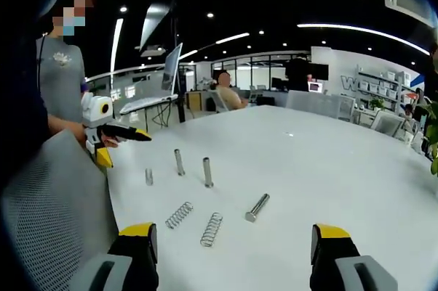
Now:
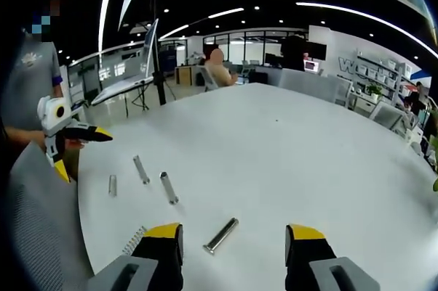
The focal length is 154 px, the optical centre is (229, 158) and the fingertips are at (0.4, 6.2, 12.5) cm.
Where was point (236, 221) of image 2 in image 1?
[268, 196]
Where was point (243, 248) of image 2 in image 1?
[276, 215]
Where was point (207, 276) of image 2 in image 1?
[247, 237]
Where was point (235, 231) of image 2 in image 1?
[267, 204]
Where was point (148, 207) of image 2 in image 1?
[186, 190]
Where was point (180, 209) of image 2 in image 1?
[216, 190]
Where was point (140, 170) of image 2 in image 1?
[178, 162]
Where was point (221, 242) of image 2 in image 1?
[257, 211]
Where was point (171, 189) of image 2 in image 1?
[209, 173]
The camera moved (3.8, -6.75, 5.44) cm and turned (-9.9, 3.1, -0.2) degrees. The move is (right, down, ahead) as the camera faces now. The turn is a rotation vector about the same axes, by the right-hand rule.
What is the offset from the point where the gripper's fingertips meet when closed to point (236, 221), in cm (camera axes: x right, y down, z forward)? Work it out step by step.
In image 1: (268, 196)
Lens distortion: small
Without the rotation = (268, 196) rotated by (9.9, -3.1, 0.2) degrees = (258, 168)
Disparity in y = 168 - 221 = -53 px
Pixels from centre = 168 - 158 = 10 px
Depth = (focal length · move down - pixels from centre · move ahead) / disparity = (154 · (-6.75) - 10 · 5.44) / (-53) = (-1039.5 - 54.4) / (-53) = -1093.9 / (-53) = 20.6 cm
Right of the camera ≈ 1.1 cm
Down from the camera ≈ 9.0 cm
From the fingertips = (right, down, depth) - fingertips = (1.1, 9.0, 20.6) - (0.4, 6.2, 12.5) = (0.7, 2.8, 8.1) cm
If I closed now, would that point be between the fingertips? no
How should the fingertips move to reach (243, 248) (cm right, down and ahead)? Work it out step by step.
In image 1: (276, 215)
Lens distortion: too large to triangulate
Estimated depth ≈ 16.9 cm
Right of the camera ≈ 1.8 cm
Down from the camera ≈ 11.3 cm
From the fingertips = (right, down, depth) - fingertips = (1.8, 11.3, 16.9) - (0.4, 6.2, 12.5) = (1.4, 5.1, 4.4) cm
If I closed now, would that point be between the fingertips? no
